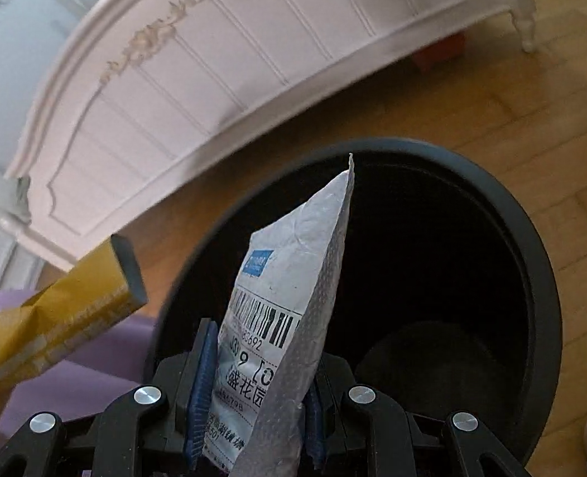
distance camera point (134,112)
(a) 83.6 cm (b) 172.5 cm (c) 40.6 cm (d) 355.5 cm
(a) 83.6 cm
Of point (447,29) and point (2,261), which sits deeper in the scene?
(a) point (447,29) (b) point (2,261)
(b) point (2,261)
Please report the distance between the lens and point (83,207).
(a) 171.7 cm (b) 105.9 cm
(b) 105.9 cm
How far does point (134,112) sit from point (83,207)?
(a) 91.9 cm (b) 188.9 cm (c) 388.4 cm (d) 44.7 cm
(d) 44.7 cm
